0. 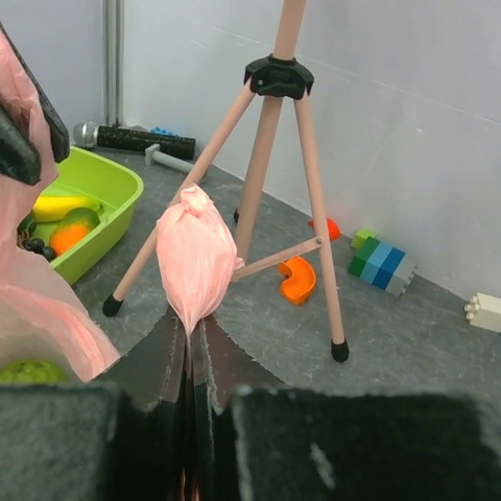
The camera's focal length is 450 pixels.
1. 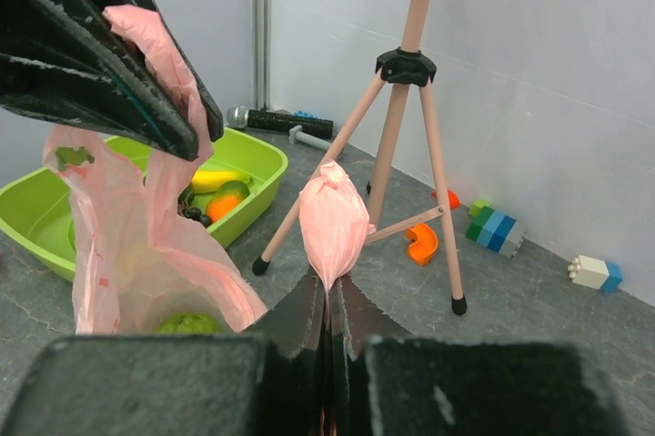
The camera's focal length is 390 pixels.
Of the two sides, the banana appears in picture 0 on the left.
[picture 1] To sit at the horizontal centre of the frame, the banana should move right.
